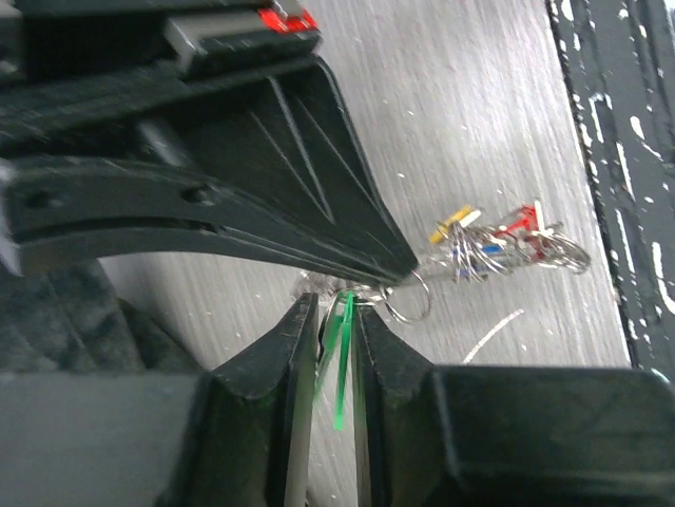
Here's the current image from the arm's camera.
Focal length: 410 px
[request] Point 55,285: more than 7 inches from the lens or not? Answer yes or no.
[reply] yes
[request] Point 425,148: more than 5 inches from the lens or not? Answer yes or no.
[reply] yes
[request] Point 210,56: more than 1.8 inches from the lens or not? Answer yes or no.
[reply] yes
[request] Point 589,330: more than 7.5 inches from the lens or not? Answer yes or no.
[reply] yes
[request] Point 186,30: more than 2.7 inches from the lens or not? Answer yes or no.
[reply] yes
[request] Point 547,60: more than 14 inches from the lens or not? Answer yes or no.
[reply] no
